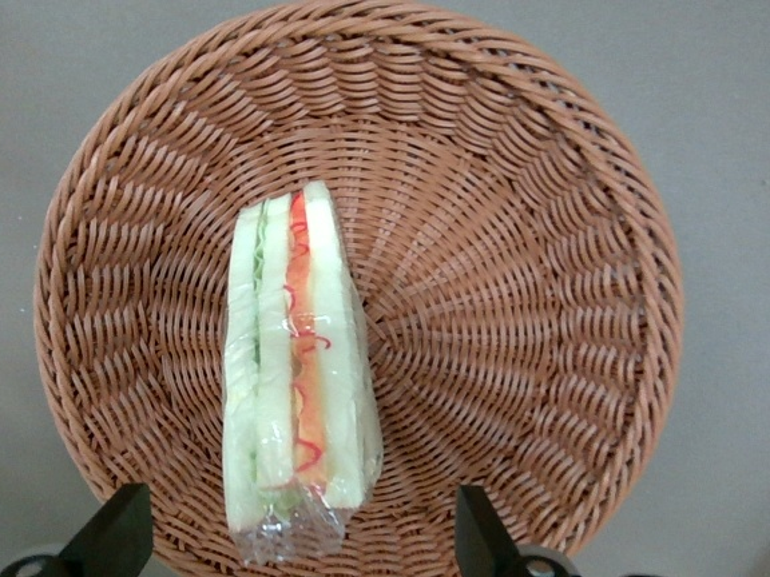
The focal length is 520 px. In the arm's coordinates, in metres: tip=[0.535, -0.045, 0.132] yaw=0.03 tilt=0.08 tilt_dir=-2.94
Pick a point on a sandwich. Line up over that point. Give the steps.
Sandwich: at (296, 402)
Spot straight below the gripper: (310, 481)
Gap right in the picture ≈ -0.006 m
Gap up in the picture ≈ 0.022 m
Picture right, in the arm's axes = (cos(yaw), sin(yaw)) = (cos(0.03), sin(0.03)) = (1.000, 0.030)
Picture up, in the arm's axes = (-sin(yaw), cos(yaw)) = (-0.030, 1.000)
Move = gap right × picture right + gap up × picture up = -0.006 × (1.000, 0.030) + 0.022 × (-0.030, 1.000) = (-0.007, 0.022) m
Target = tip + move = (0.535, -0.045) + (-0.007, 0.022) = (0.528, -0.023) m
Length of the move = √((-0.007)² + 0.022²) = 0.023 m
Lined up to begin with (within 0.02 m)? 0.023 ≥ 0.02, so no
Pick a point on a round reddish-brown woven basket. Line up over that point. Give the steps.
Round reddish-brown woven basket: at (544, 201)
Spot straight below the gripper: (310, 481)
Gap right in the picture ≈ 0.101 m
Gap up in the picture ≈ 0.095 m
Picture right, in the arm's axes = (cos(yaw), sin(yaw)) = (cos(0.03), sin(0.03)) = (1.000, 0.030)
Picture up, in the arm's axes = (-sin(yaw), cos(yaw)) = (-0.030, 1.000)
Move = gap right × picture right + gap up × picture up = 0.101 × (1.000, 0.030) + 0.095 × (-0.030, 1.000) = (0.098, 0.098) m
Target = tip + move = (0.535, -0.045) + (0.098, 0.098) = (0.633, 0.053) m
Length of the move = √(0.098² + 0.098²) = 0.139 m
Lined up to begin with (within 0.02 m)? 0.139 ≥ 0.02, so no
